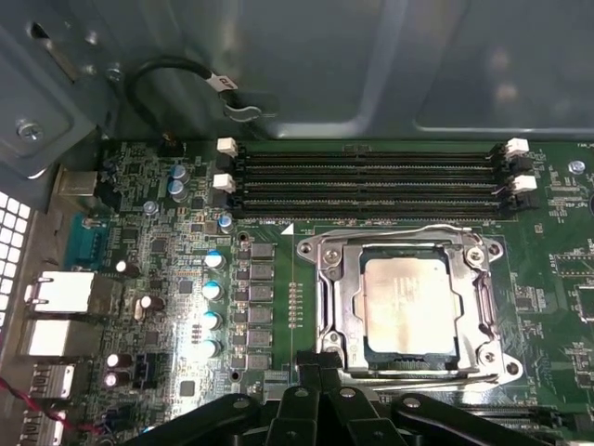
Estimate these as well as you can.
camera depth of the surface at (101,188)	18.0 cm
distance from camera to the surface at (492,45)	14.5 cm
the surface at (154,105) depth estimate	17.6 cm
